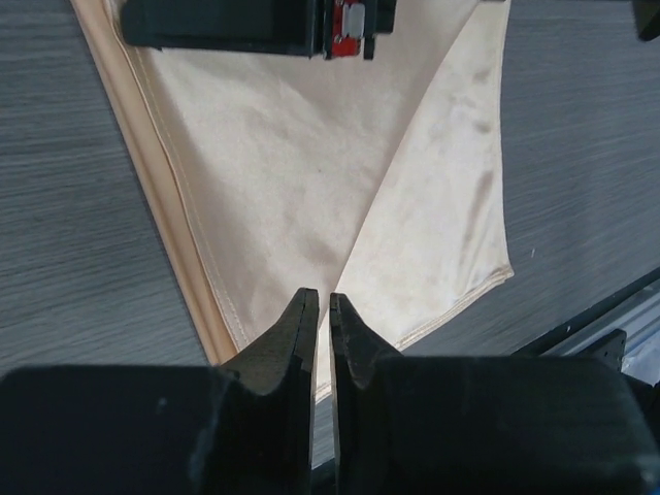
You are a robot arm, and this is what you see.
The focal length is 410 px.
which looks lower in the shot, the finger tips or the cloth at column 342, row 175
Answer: the finger tips
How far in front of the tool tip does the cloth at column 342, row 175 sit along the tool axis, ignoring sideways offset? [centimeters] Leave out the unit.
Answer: 10.3
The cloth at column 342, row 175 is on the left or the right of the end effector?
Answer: right
